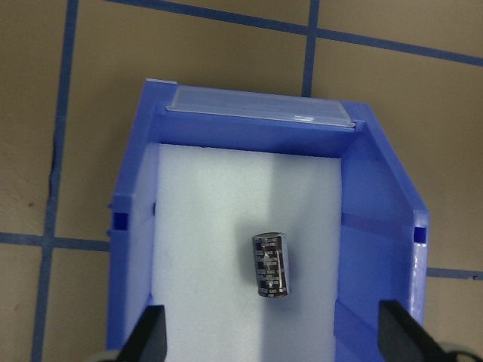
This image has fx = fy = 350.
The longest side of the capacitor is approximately 5.7 centimetres.
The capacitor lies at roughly 30.5 centimetres from the camera.
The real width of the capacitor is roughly 2.9 centimetres.
